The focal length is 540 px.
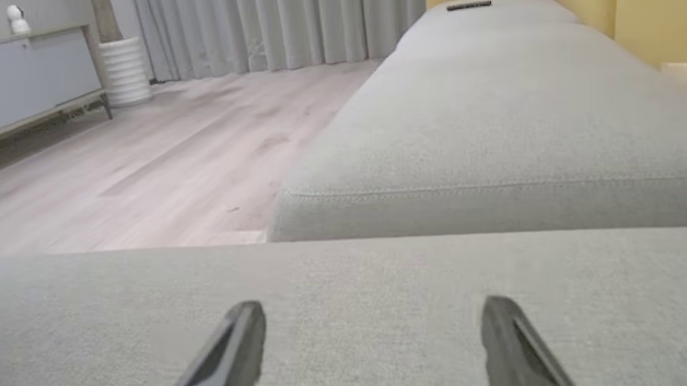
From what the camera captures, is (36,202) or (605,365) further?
(36,202)

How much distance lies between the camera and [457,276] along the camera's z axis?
0.317m

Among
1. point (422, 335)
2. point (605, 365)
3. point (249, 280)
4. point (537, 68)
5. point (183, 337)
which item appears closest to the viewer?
point (605, 365)

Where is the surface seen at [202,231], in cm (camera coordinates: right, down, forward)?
(-36.9, 10.3, 142.5)

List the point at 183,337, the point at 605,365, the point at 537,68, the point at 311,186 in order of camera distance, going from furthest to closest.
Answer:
the point at 537,68 > the point at 311,186 > the point at 183,337 > the point at 605,365

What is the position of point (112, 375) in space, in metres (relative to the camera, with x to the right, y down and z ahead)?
(-0.119, 0.093, 0.269)

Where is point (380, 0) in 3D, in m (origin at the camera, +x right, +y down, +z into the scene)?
(0.236, -1.219, 3.658)

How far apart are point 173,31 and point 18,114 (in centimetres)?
175.8

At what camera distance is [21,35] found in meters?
2.531

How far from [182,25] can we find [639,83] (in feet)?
12.216

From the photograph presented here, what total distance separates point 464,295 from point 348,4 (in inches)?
143.44

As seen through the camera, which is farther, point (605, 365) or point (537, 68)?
point (537, 68)

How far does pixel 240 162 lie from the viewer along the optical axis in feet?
6.434

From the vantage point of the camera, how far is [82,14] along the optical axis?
3462mm

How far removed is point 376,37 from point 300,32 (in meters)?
0.524

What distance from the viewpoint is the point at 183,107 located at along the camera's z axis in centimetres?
309.6

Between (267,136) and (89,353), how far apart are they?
200.4 cm

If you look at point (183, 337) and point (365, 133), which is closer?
point (183, 337)

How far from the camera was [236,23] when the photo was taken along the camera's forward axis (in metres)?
3.922

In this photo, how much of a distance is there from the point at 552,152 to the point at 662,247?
10.64 inches

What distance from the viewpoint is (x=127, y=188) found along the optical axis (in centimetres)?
188.0

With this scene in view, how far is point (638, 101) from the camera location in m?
0.688

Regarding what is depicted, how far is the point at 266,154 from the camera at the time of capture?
6.615 ft
